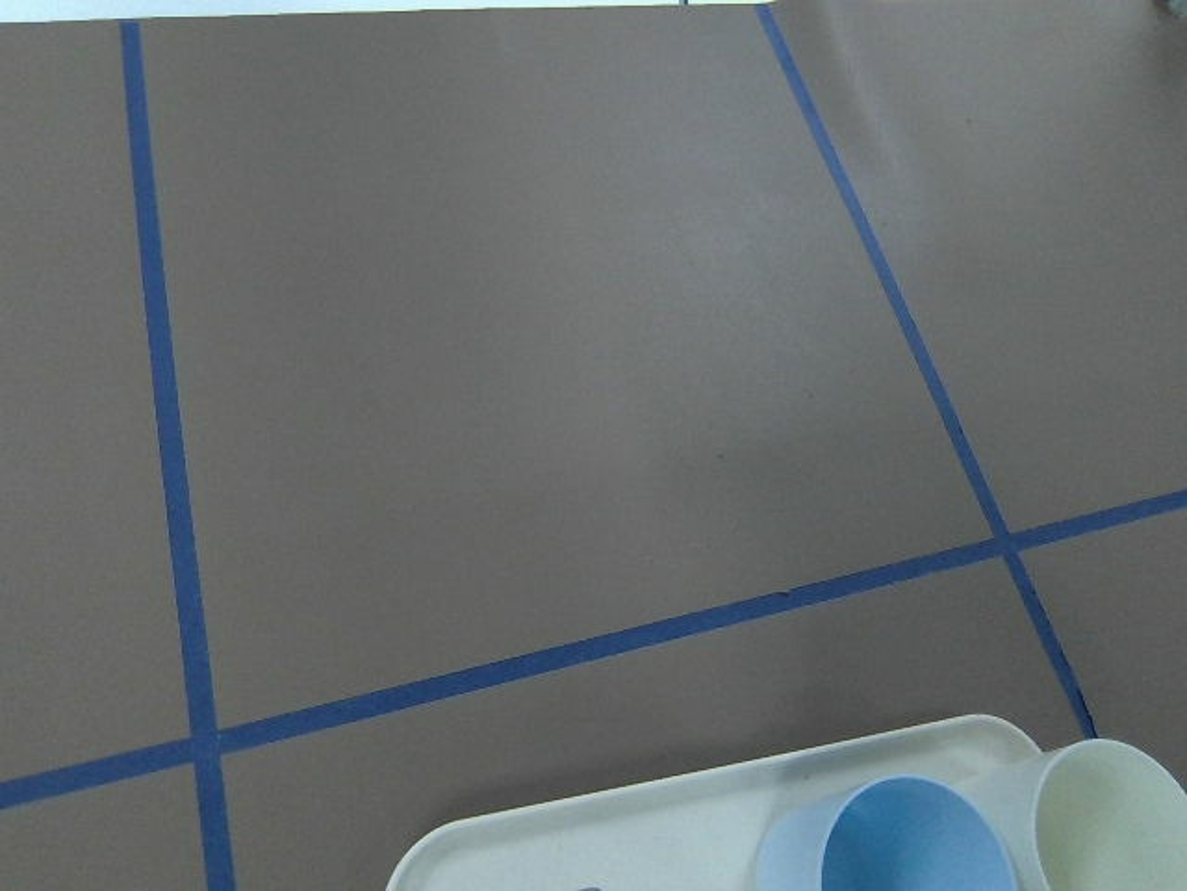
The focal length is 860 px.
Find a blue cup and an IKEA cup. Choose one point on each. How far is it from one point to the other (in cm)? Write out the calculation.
Blue cup: at (896, 834), depth: about 35.0 cm
IKEA cup: at (1089, 815), depth: about 36.0 cm
Gap across the image: about 8.5 cm
Depth gap = 36.0 - 35.0 = 1.0 cm
Straight-line distance = sqrt(gap across the image^2 + depth gap^2) = sqrt(8.5^2 + 1.0^2) = 8.6 cm
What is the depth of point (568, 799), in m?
0.36
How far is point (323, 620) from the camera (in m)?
0.38
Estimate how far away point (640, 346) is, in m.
0.46
